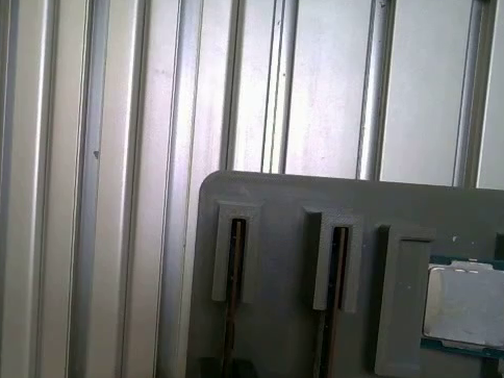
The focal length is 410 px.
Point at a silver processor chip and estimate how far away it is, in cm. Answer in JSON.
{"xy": [473, 298], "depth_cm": 15.2}
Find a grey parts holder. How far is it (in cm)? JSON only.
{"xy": [397, 224], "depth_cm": 16.0}
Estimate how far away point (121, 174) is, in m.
0.175
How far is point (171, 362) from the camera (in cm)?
17.8
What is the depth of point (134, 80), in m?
0.173
